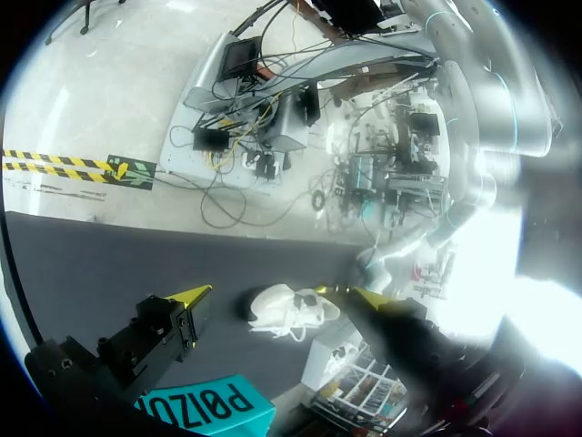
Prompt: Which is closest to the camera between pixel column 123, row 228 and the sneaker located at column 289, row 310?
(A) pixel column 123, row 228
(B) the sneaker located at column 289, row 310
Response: A

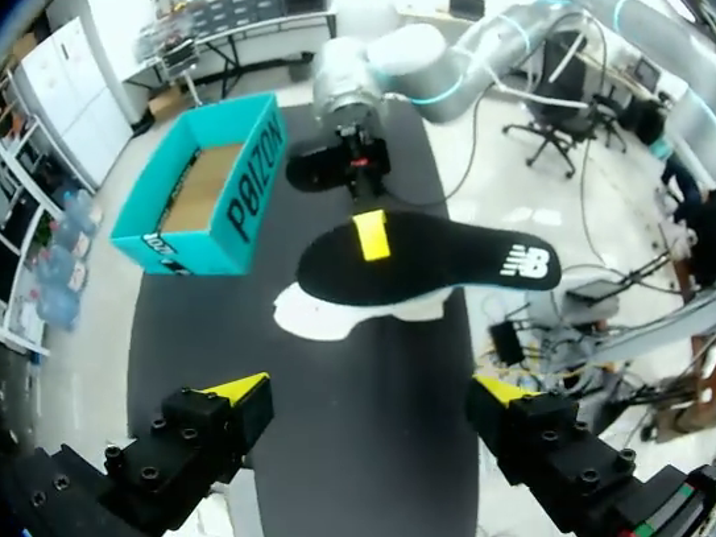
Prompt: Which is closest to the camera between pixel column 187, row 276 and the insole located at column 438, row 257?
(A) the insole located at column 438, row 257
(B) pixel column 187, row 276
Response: A

